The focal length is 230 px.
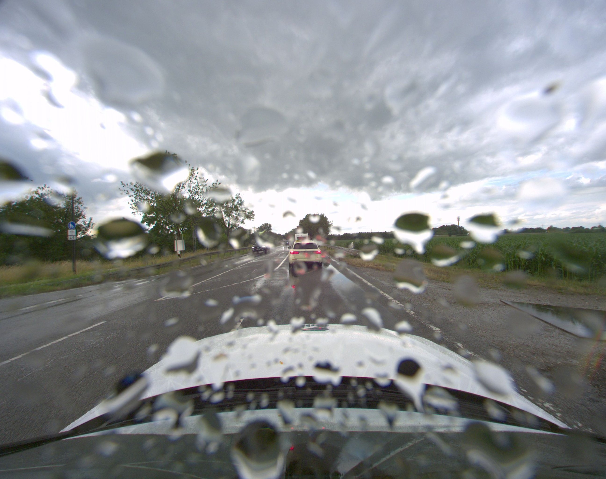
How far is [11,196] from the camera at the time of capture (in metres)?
25.2

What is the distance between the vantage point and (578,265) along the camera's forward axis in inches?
377

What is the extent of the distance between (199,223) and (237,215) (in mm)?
17075

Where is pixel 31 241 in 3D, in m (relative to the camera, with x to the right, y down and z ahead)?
(-30.65, 0.40, 25.22)

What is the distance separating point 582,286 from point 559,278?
1028 millimetres

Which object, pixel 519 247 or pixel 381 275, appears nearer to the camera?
pixel 381 275

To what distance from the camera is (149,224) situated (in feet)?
144

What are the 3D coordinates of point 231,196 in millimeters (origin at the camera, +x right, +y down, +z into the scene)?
(-14626, -7837, 43674)

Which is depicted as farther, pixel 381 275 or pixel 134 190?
pixel 134 190

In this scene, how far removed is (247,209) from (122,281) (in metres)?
32.1

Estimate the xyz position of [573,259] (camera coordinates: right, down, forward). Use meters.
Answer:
(10.95, 0.85, 9.33)

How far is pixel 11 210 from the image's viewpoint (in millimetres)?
25216

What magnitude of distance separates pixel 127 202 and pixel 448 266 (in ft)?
97.4

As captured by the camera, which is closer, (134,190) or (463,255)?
(463,255)

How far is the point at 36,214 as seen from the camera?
26495 mm

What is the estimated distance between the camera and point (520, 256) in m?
10.7

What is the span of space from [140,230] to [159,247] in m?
4.30

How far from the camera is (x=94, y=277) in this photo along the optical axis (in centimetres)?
1057

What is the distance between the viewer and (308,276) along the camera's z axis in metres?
9.28

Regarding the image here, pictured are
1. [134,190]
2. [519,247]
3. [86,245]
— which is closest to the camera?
[519,247]

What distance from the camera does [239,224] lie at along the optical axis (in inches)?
1674

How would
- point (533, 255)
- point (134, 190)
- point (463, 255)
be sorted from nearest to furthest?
point (533, 255) → point (463, 255) → point (134, 190)

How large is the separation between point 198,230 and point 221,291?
2599 centimetres
